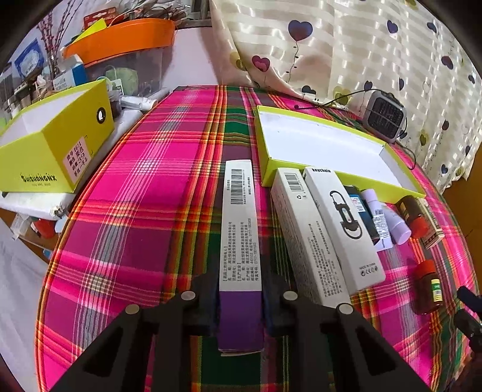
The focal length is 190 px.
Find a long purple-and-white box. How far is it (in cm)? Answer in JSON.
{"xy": [240, 229], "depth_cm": 11.1}
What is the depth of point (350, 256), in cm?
9.6
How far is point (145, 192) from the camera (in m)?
0.16
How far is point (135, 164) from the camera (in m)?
0.19
